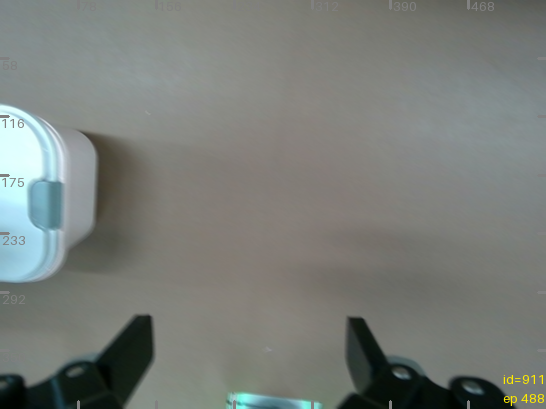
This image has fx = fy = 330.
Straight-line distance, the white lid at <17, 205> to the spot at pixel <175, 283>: 29 cm.
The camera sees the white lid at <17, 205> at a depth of 43 cm.
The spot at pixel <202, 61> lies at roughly 55 cm from the camera.
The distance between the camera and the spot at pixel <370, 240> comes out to 61 cm.
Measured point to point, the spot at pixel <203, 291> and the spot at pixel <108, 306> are 19 cm apart.
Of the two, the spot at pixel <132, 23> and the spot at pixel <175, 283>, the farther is the spot at pixel <175, 283>.
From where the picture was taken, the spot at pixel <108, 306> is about 63 cm away.
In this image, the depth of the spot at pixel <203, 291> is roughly 63 cm.
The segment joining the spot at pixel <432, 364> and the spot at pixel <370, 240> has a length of 30 cm.
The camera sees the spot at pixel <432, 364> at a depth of 67 cm.
